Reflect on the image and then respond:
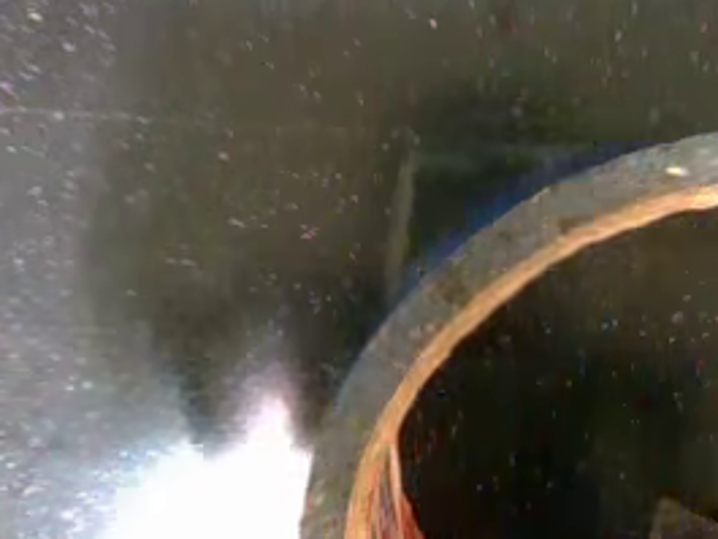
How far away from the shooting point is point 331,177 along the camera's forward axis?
0.487 feet

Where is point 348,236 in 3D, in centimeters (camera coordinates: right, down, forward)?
(-0.2, -0.5, 14.9)

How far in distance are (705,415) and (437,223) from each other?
5.0cm

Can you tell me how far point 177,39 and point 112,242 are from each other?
0.038 m

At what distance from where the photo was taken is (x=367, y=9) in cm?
14.5

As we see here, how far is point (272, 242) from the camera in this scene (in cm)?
15.1

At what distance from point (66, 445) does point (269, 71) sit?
78 millimetres

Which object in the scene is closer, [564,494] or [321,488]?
[321,488]

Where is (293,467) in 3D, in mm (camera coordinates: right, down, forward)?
(-12, 34, 154)

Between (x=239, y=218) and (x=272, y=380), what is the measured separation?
2.9cm

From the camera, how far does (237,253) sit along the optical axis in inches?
5.98

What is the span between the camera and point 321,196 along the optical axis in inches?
5.86

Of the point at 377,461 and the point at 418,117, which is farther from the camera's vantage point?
the point at 418,117

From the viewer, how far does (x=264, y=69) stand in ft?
0.485

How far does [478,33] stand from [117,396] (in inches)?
3.46

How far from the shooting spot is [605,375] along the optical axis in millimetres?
145

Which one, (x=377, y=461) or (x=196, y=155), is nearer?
(x=377, y=461)

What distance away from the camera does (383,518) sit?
0.118 m

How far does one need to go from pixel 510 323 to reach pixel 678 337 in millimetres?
25

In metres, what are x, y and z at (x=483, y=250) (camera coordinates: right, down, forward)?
(0.013, -0.002, 0.095)

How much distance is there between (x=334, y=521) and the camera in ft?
0.320
